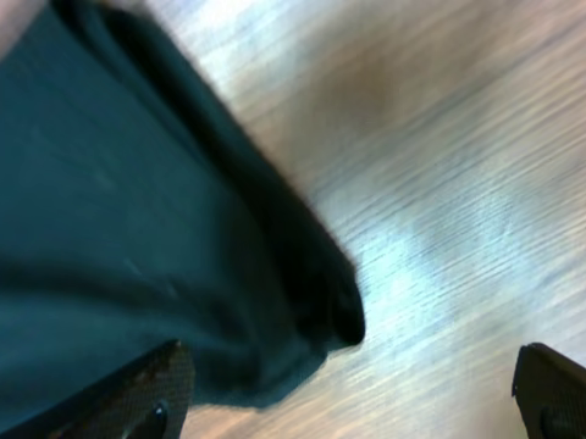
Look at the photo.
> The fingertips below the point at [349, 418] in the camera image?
no
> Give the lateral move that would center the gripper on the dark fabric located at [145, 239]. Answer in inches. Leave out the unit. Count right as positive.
-3.5
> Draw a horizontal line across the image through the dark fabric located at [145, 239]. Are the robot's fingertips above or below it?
below
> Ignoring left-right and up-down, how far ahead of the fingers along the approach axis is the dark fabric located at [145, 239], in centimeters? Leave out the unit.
7.6
